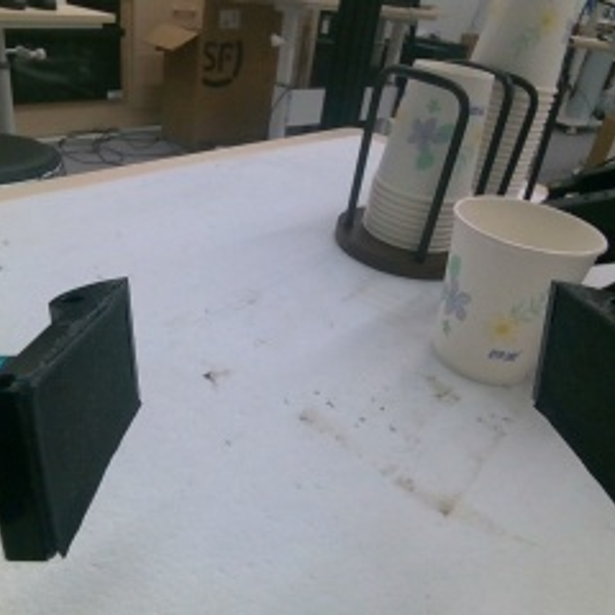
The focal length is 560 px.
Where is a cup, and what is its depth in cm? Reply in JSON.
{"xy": [524, 247], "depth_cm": 24.2}
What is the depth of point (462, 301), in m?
0.275
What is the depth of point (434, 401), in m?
0.274
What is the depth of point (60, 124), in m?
2.662
